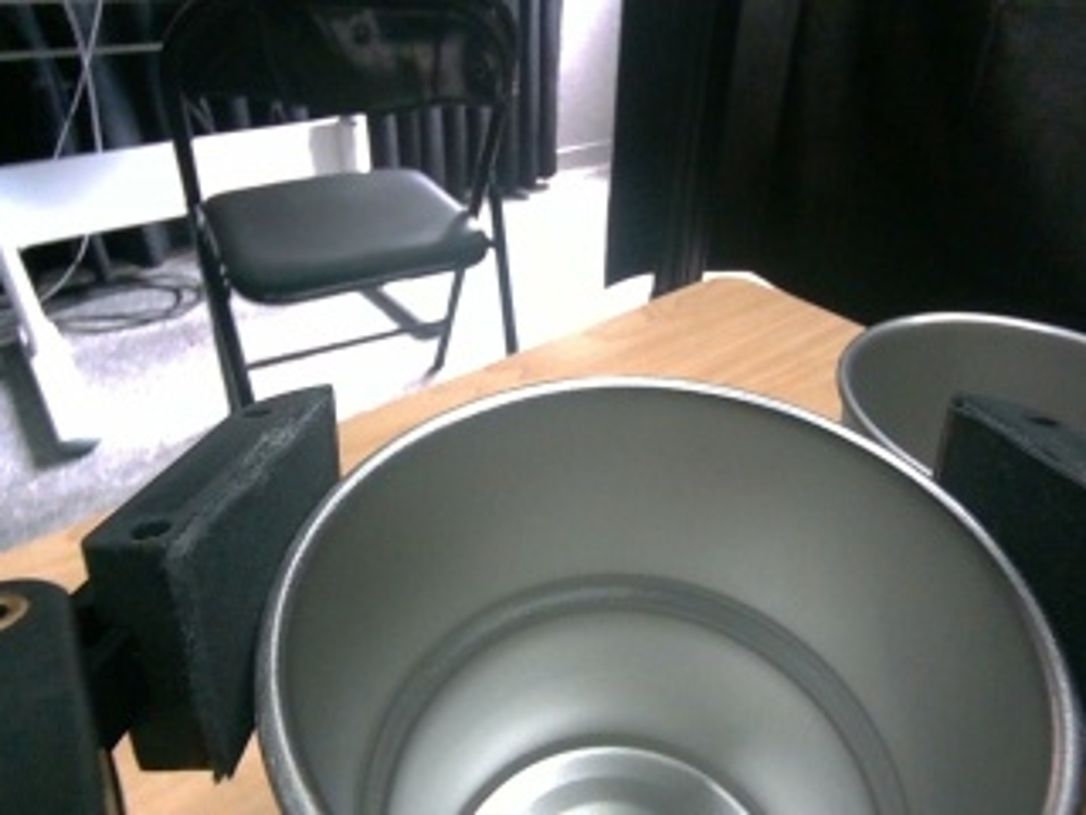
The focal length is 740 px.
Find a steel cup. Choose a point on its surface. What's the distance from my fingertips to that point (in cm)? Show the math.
Where the fingertips would meet: at (629, 457), depth ≈ 11.4 cm
Steel cup: at (663, 595), depth ≈ 10.3 cm
Ahead = object depth - fingertip depth = 10.3 - 11.4 = -1.1 cm
Right of the fingertips ≈ 0.4 cm
Down from the fingertips ≈ 1.9 cm
Distance = √(ahead² + right² + down²) = √((-1.1)² + 0.4² + 1.9²) = 2.2 cm
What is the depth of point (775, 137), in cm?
151.1
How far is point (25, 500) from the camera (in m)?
1.210
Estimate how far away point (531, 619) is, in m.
0.102
